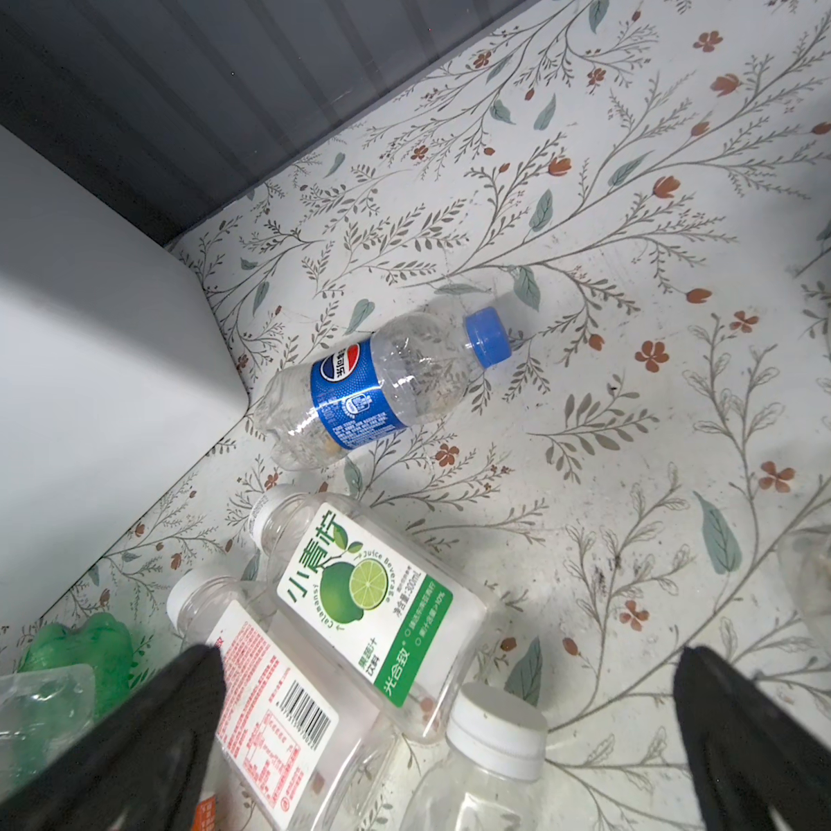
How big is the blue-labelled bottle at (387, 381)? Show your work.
True size ≈ 15.0 cm
Edges: (270, 436), (504, 328)
Size in pixels = √((504 - 270)² + (436 - 328)²) = 258 px
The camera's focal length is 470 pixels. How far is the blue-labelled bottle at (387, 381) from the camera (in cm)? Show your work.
Distance from the camera = focal length · true size / size in pixels = 470 · 15.0 / 258 = 27.3 cm
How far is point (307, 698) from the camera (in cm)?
22.1
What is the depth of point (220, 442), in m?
0.37
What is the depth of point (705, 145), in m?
0.28
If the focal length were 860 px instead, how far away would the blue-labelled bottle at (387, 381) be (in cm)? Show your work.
Distance from the camera = focal length · true size / size in pixels = 860 · 15.0 / 258 = 50.0 cm
